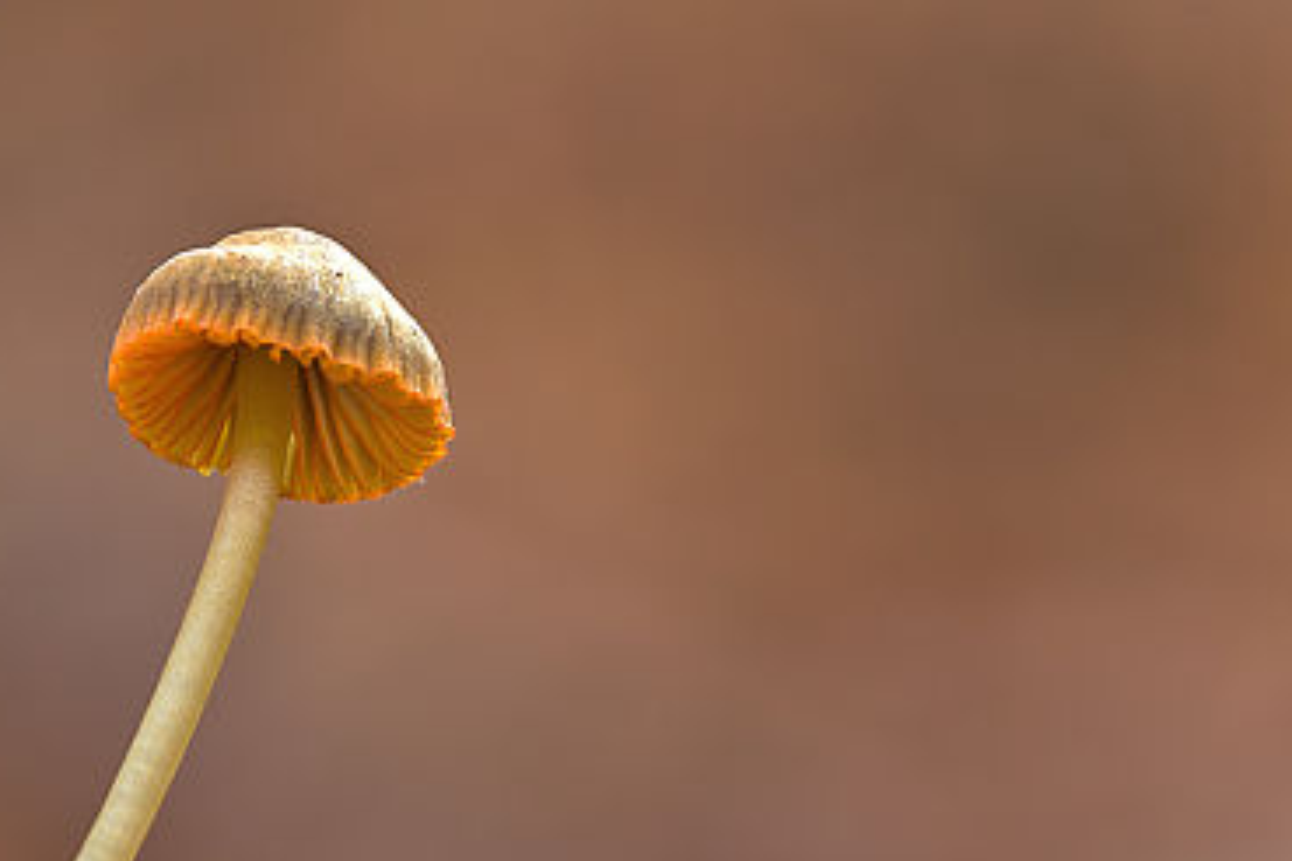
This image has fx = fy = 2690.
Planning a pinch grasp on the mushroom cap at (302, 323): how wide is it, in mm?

17 mm

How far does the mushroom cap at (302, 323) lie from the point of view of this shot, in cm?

13.1 cm

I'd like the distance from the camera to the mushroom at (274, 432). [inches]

5.6 in

